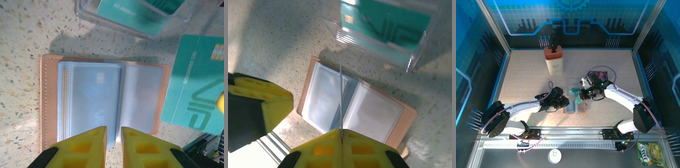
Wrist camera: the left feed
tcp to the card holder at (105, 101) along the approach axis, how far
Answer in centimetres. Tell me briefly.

Roughly 4.6 cm ahead of the tips.

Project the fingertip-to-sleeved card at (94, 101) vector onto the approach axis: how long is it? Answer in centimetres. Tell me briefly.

The sleeved card at (94, 101): 4.0 cm.

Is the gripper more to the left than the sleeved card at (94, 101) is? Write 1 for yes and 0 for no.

0

